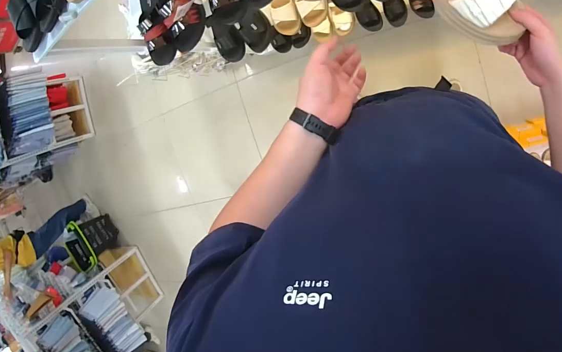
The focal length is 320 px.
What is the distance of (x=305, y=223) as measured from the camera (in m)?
0.294

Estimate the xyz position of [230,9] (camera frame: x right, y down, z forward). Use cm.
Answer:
(-12.1, -33.8, 59.3)

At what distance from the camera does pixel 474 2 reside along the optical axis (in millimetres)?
284

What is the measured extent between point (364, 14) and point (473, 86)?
64.9cm

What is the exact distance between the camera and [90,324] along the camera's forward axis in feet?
6.521

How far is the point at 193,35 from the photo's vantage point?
655mm

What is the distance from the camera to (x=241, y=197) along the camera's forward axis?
1.404 ft

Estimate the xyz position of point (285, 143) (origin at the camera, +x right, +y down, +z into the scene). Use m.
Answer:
(0.006, -0.042, 0.409)

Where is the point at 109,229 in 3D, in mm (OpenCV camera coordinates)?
(-1882, 603, 3027)

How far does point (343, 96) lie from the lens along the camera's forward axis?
42.6 cm

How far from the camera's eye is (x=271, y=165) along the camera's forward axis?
412mm

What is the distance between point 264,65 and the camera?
65.53 inches

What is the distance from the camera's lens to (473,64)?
124.9 cm
